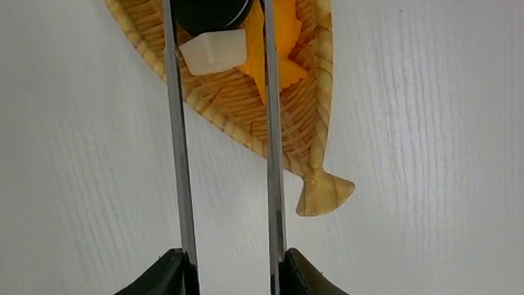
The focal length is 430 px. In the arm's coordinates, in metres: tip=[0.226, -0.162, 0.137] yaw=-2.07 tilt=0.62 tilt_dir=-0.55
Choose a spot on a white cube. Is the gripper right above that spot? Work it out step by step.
White cube: pixel (212, 52)
Going straight down, the gripper lands at: (230, 185)
Error right in the picture ≈ -0.007 m
Error up in the picture ≈ 0.076 m
Picture right, in the arm's axes = (cos(yaw), sin(yaw)) = (cos(-2.07), sin(-2.07)) = (-0.479, -0.878)
Picture up, in the arm's axes = (-sin(yaw), cos(yaw)) = (0.878, -0.479)
Move = error right × picture right + error up × picture up = -0.007 × (-0.479, -0.878) + 0.076 × (0.878, -0.479) = (0.070, -0.030) m
Target = tip + move = (0.226, -0.162) + (0.070, -0.030) = (0.296, -0.192) m
Length of the move = √(0.070² + (-0.030)²) = 0.076 m
Lined up (within 0.02 m)? 0.076 ≥ 0.02, so no
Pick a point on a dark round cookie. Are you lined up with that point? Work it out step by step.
Dark round cookie: pixel (214, 4)
Going straight down, the gripper lands at: (230, 185)
Error right in the picture ≈ -0.006 m
Error up in the picture ≈ 0.098 m
Picture right, in the arm's axes = (cos(yaw), sin(yaw)) = (cos(-2.07), sin(-2.07)) = (-0.479, -0.878)
Picture up, in the arm's axes = (-sin(yaw), cos(yaw)) = (0.878, -0.479)
Move = error right × picture right + error up × picture up = -0.006 × (-0.479, -0.878) + 0.098 × (0.878, -0.479) = (0.089, -0.042) m
Target = tip + move = (0.226, -0.162) + (0.089, -0.042) = (0.315, -0.204) m
Length of the move = √(0.089² + (-0.042)²) = 0.098 m
Lined up (within 0.02 m)? 0.098 ≥ 0.02, so no
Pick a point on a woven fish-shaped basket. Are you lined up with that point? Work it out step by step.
Woven fish-shaped basket: pixel (297, 115)
Going straight down, the gripper lands at: (230, 185)
Error right in the picture ≈ 0.036 m
Error up in the picture ≈ 0.045 m
Picture right, in the arm's axes = (cos(yaw), sin(yaw)) = (cos(-2.07), sin(-2.07)) = (-0.479, -0.878)
Picture up, in the arm's axes = (-sin(yaw), cos(yaw)) = (0.878, -0.479)
Move = error right × picture right + error up × picture up = 0.036 × (-0.479, -0.878) + 0.045 × (0.878, -0.479) = (0.022, -0.053) m
Target = tip + move = (0.226, -0.162) + (0.022, -0.053) = (0.248, -0.215) m
Length of the move = √(0.022² + (-0.053)²) = 0.057 m
Lined up (within 0.02 m)? 0.057 ≥ 0.02, so no
